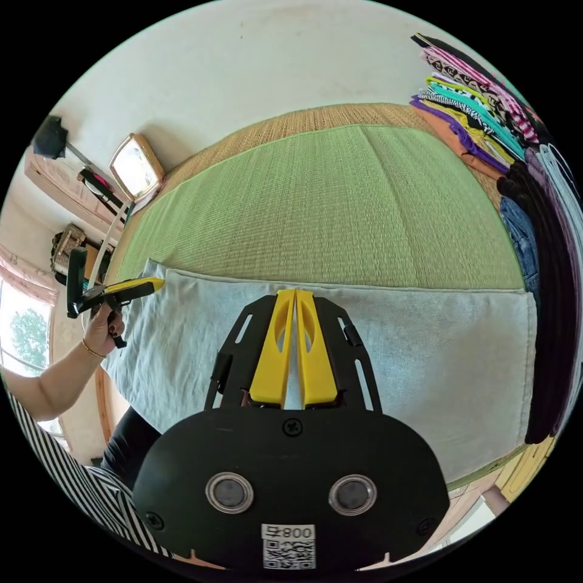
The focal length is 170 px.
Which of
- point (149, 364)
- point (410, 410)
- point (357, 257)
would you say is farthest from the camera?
point (149, 364)

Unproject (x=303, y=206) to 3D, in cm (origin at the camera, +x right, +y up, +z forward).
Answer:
(1.8, 12.9, 22.7)

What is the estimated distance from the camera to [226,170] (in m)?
0.347

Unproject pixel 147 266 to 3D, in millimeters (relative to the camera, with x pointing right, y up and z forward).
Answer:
(-325, 67, 304)

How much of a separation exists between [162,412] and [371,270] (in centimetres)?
36.6

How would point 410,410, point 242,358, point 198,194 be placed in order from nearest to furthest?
point 242,358, point 410,410, point 198,194

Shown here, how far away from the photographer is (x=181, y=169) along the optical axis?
1.665 ft

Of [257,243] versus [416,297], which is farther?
[257,243]

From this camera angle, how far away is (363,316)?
0.151 m

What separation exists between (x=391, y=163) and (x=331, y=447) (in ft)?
1.141

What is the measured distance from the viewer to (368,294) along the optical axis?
0.521ft

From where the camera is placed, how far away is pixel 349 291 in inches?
6.54

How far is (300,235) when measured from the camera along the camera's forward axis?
21.3cm

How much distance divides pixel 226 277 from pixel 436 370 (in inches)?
10.77

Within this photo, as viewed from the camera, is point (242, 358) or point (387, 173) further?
point (387, 173)

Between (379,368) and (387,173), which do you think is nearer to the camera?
(379,368)

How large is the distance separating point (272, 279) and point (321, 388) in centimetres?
15.9

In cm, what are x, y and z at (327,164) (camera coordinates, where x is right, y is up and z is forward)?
(6.3, 23.0, 24.2)

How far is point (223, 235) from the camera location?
0.866ft

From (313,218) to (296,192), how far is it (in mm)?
69

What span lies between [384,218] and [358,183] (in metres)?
0.077

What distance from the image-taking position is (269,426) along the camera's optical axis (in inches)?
1.76

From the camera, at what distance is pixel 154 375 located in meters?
0.220
